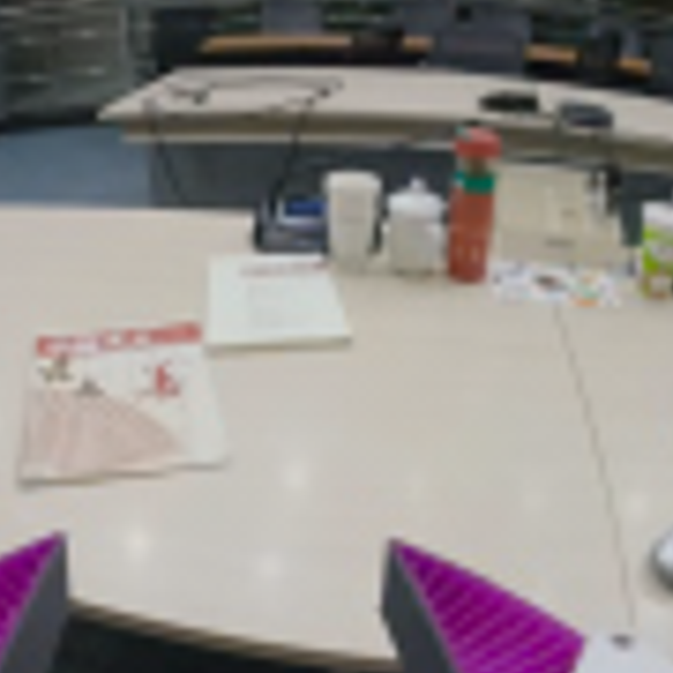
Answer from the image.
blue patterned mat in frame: false
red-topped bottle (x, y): (467, 205)
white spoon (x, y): white spoon not found
